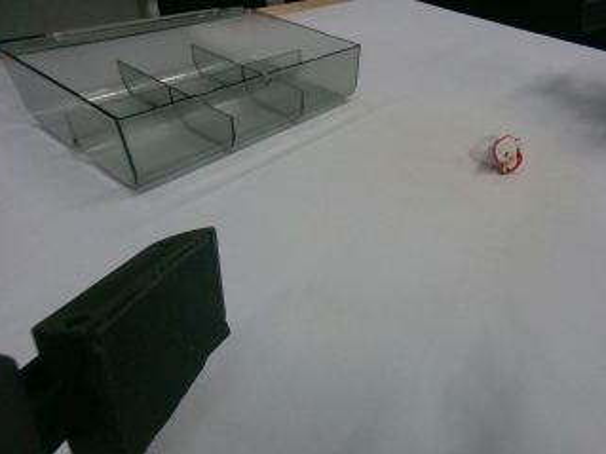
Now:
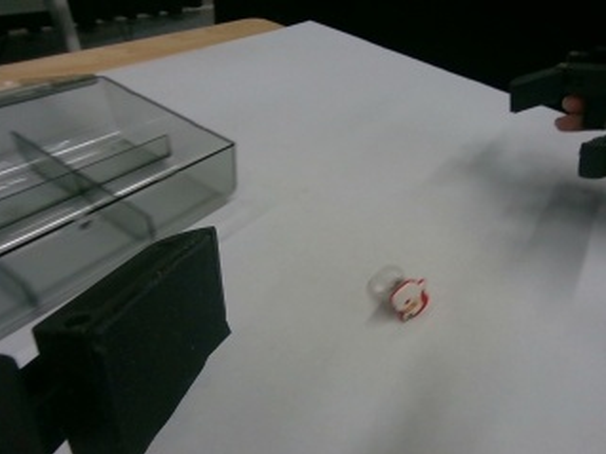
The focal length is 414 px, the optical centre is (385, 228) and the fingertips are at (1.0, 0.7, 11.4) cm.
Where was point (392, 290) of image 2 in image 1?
[494, 142]
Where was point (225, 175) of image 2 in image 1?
[349, 75]
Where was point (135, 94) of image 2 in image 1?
[275, 18]
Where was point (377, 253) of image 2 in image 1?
[473, 136]
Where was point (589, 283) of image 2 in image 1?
out of view
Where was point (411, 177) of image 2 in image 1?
[494, 93]
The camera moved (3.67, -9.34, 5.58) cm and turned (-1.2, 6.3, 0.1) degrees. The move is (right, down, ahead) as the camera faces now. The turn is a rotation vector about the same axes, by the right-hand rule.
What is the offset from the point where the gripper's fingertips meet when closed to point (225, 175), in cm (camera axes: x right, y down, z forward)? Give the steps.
Match in image 1: (349, 75)
Lens distortion: small
Without the rotation = (349, 75) rotated by (1.2, -6.3, -0.1) degrees = (302, 63)
Parallax in y = 63 - 175 = -112 px
Pixels from centre = 63 - 228 = -165 px
Depth = (focal length · move down - pixels from centre · move ahead) / parallax = (414 · (-9.34) - (-165) · 5.58) / (-112) = (-3866.76 - (-920.7)) / (-112) = -2946.06 / (-112) = 26.3 cm
Right of the camera = (x - centre x) · depth / focal length = (225 - 385) · 26.3 / 414 = -10.2 cm
Down from the camera = (y - centre y) · depth / focal length = (175 - 228) · 26.3 / 414 = -3.4 cm
Offset = (right, down, depth) - fingertips = (-10.2, -3.4, 26.3) - (1.0, 0.7, 11.4) = (-11.2, -4.1, 14.9) cm
Would closing now pinch that exact spot? no
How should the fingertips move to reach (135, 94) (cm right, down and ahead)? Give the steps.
Match in image 1: (275, 18)
Lens distortion: small
Without the rotation = (275, 18) rotated by (1.2, -6.3, -0.1) degrees = (223, -1)
Parallax in y = -1 - 94 = -95 px
Pixels from centre = -1 - 228 = -229 px
Depth = (focal length · move down - pixels from centre · move ahead) / parallax = (414 · (-9.34) - (-229) · 5.58) / (-95) = (-3866.76 - (-1277.82)) / (-95) = -2588.94 / (-95) = 27.3 cm
Right of the camera ≈ -16.7 cm
Down from the camera ≈ -9.0 cm
Offset = (right, down, depth) - fingertips = (-16.7, -9.0, 27.3) - (1.0, 0.7, 11.4) = (-17.7, -9.7, 15.9) cm
Would closing now pinch that exact spot? no
